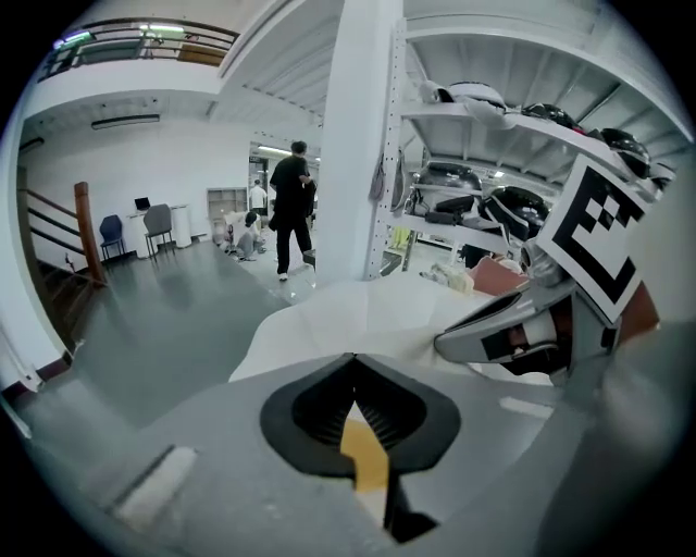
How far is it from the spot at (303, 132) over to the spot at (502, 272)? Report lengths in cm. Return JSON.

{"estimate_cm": 471.8}

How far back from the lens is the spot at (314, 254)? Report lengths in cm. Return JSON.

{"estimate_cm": 118.4}

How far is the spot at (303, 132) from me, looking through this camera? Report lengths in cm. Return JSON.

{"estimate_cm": 318.4}

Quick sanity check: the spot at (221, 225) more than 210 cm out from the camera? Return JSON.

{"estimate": true}

